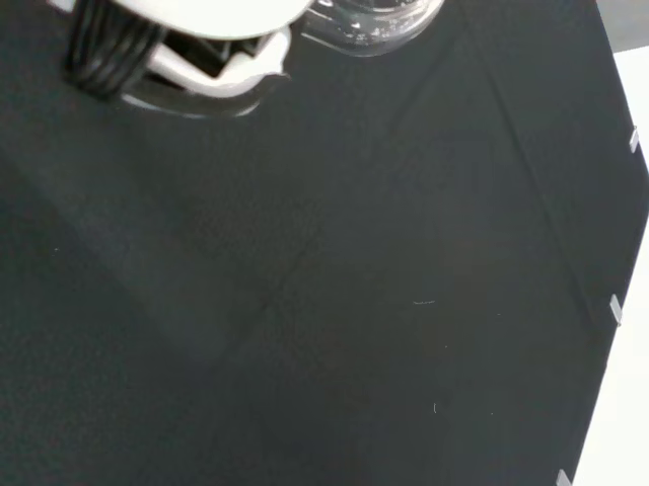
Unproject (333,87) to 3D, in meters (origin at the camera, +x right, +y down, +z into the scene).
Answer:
(0.004, -0.110, 0.436)

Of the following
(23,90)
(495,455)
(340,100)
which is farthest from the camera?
(495,455)

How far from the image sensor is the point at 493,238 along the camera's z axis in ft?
1.950

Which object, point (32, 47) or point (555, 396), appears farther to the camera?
point (555, 396)

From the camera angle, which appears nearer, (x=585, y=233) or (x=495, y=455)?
(x=495, y=455)

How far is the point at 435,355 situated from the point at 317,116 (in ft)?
0.738

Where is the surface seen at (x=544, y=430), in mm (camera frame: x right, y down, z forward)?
(227, 196, 654)

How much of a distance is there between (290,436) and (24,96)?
248 mm

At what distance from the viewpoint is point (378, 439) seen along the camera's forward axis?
18.06 inches

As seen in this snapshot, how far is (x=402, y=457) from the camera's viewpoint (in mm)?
478

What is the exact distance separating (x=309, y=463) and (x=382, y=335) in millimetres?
109

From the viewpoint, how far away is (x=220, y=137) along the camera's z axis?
363 mm

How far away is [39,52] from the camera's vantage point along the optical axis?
290 millimetres

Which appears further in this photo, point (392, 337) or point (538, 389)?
point (538, 389)

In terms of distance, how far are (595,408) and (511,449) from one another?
0.180 m

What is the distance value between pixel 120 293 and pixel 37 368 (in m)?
0.052

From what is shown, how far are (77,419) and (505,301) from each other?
1.400 feet

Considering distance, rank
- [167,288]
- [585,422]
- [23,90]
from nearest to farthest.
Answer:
[23,90], [167,288], [585,422]

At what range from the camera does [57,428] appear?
0.950 ft

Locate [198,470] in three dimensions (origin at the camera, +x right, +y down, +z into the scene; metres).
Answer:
(-0.071, 0.125, 0.344)

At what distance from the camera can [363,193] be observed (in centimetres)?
45.7

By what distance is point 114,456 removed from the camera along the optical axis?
30.9 cm

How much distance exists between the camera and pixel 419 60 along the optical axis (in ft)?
1.690
